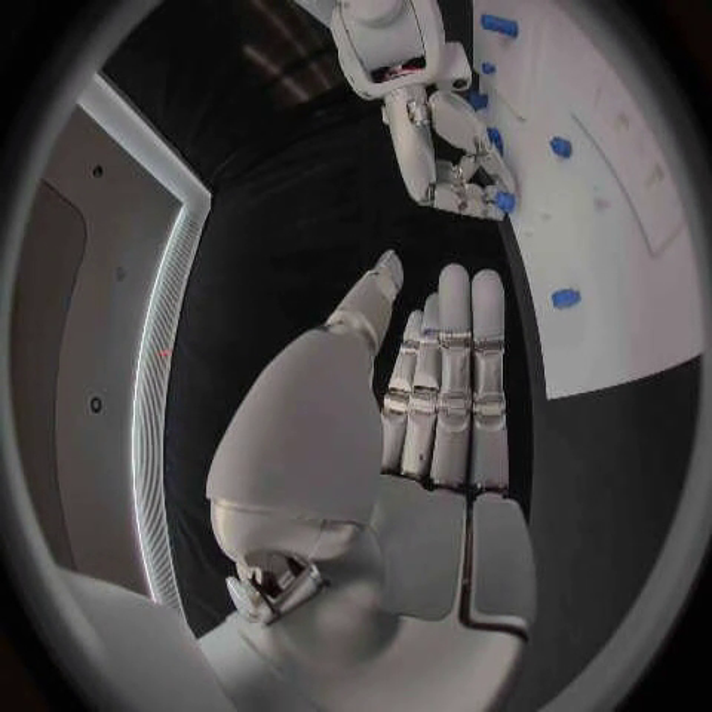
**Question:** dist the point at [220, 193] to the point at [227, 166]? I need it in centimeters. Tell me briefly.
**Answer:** About 20.4 cm apart.

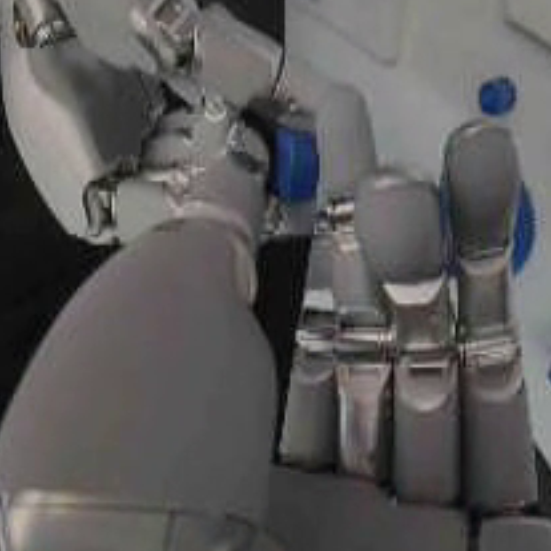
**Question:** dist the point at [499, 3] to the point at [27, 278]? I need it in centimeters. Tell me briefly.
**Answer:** About 105.3 cm apart.

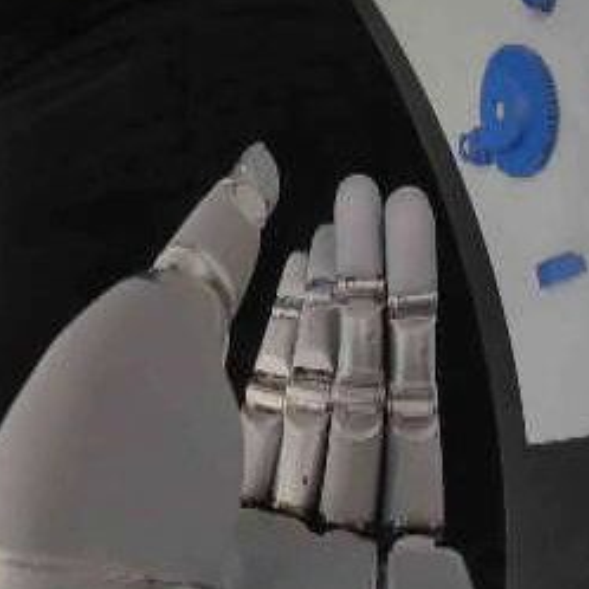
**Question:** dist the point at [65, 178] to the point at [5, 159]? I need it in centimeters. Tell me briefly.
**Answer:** About 39.2 cm apart.

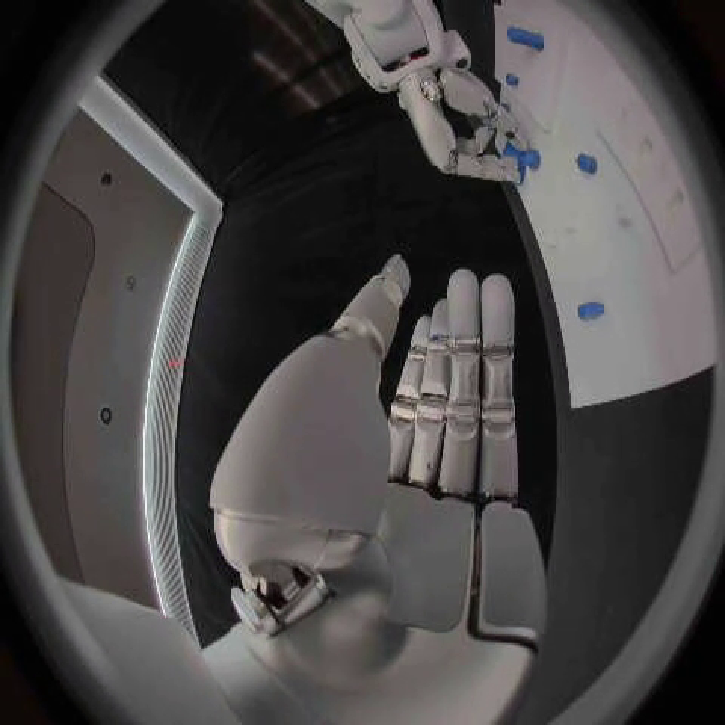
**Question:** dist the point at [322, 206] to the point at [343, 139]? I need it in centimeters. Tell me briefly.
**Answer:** About 45.8 cm apart.

